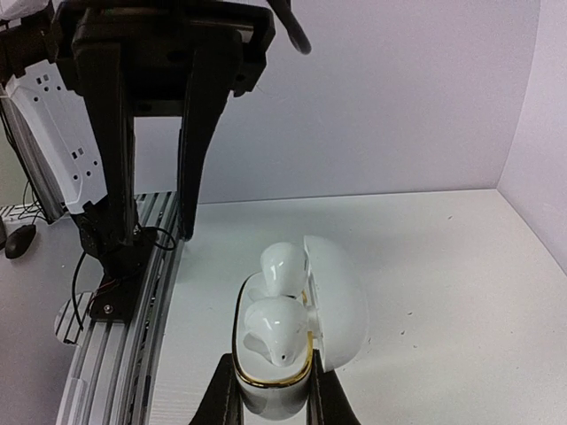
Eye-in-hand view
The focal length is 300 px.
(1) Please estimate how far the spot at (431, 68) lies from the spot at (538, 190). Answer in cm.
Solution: 35.3
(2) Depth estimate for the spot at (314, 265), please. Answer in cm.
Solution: 9.1
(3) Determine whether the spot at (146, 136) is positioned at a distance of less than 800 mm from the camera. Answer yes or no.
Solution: yes
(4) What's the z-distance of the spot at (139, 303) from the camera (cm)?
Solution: 40.5
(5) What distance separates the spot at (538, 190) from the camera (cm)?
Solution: 48.3
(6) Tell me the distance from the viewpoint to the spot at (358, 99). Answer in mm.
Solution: 491
